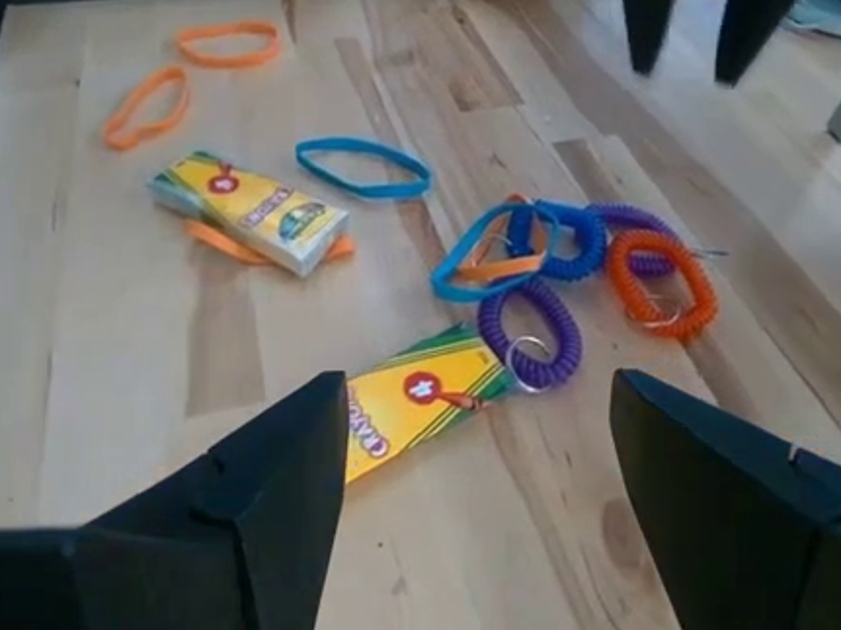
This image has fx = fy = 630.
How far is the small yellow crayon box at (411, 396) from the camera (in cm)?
25.8
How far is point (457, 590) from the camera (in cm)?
21.2
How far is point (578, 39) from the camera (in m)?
0.457
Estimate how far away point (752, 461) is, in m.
0.071
